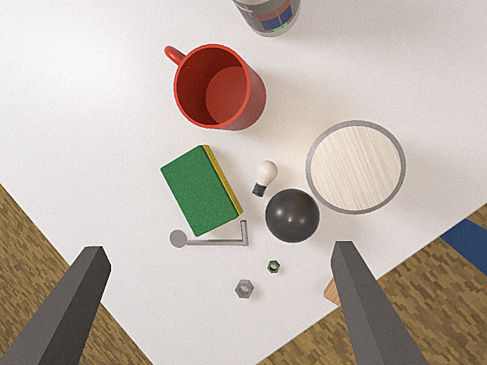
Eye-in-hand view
Prompt: Would the nut at (271, 268) remain out ahead of the end effector after it moves 20 centimetres forward? (Y/N)
Response: N

Prompt: Along the tool's pointing axis, how far past the tip is the mug, in centimetres? Answer in a sentence.
Response: In the gripper's forward direction, the gap from the tips to the mug measures 25.5 centimetres.

Prompt: my fingertips and the hex key: how far apart, in centimetres? Answer in a sentence.
Response: Measured at the fingertips, my distance to the hex key is 24.1 centimetres.

Prompt: Am I, at my fingertips, closer than 6.4 centimetres to the can? (Y/N)
Response: N

Prompt: Does the end effector need a leftward or rightward shift to align with the bulb? Answer in a sentence.
Response: To grasp the bulb, the jaws have to slide right.

Prompt: Align with the block at (332, 293): left or right? Answer in a sentence.
Response: Relative to my fingers, the block at (332, 293) is on my right.

